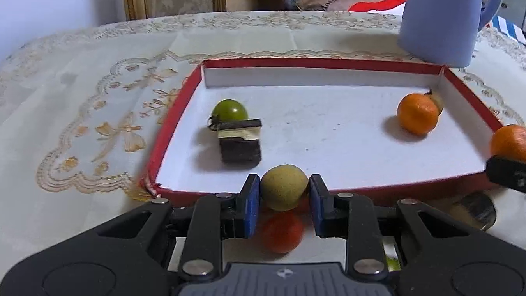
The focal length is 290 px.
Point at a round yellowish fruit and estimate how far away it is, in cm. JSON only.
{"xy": [283, 183], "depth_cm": 14.0}
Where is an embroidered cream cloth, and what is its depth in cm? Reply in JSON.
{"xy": [69, 116], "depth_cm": 28.9}
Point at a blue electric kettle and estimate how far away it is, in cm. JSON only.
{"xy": [443, 18], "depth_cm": 41.8}
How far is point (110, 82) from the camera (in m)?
0.36
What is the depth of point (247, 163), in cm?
24.2
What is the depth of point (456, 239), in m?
0.06
